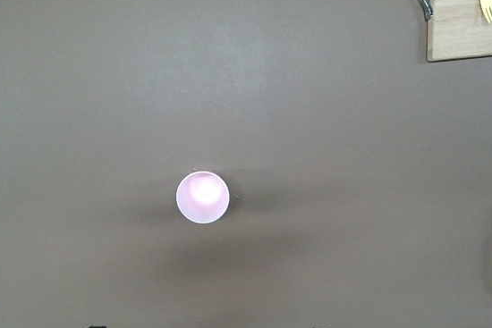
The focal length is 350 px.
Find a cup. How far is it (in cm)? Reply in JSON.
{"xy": [202, 197], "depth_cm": 53.7}
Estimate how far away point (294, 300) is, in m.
0.633
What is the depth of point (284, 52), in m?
0.526
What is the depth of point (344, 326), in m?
0.649
